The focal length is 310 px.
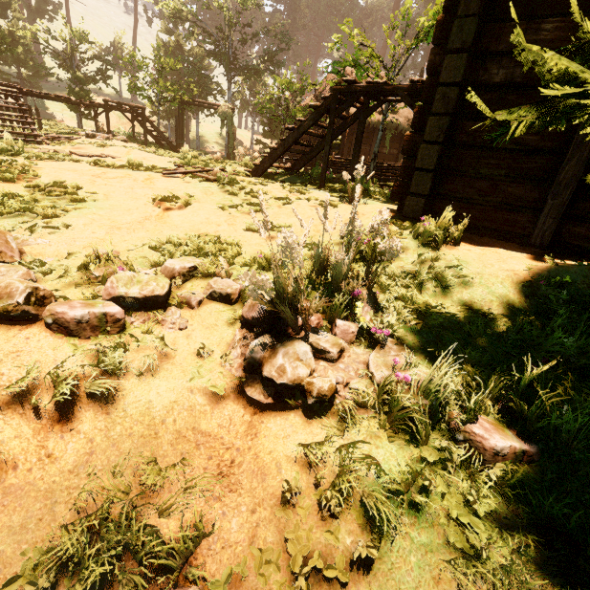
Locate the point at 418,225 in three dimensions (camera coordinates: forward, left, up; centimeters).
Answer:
(442, -176, 100)

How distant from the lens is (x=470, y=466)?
2191 millimetres

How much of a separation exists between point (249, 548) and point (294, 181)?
8484 mm

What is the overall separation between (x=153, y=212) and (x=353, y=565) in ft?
17.6

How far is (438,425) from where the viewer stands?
7.66ft

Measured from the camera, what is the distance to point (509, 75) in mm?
4126

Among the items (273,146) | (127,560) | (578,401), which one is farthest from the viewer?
(273,146)

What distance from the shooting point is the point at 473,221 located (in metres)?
4.78

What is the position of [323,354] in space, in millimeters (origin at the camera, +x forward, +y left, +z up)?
(2656, -247, -516)

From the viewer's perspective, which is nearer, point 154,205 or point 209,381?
point 209,381

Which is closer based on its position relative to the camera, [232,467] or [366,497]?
[366,497]

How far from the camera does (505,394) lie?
2.48 metres

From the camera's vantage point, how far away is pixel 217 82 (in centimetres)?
3042

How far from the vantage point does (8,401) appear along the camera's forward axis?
2.09 metres

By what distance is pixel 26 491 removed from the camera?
1.86 metres

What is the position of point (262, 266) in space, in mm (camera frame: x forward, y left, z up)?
(4027, 432, 375)

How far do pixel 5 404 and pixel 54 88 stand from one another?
51.4 meters

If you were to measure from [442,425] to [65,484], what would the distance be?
2.58 meters

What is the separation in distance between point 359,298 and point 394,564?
2100 mm

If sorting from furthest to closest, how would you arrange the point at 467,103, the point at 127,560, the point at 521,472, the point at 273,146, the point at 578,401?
the point at 273,146 > the point at 467,103 > the point at 578,401 > the point at 521,472 > the point at 127,560

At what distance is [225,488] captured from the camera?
200 cm

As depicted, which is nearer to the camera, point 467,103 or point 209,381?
point 209,381

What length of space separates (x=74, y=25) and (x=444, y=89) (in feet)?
324
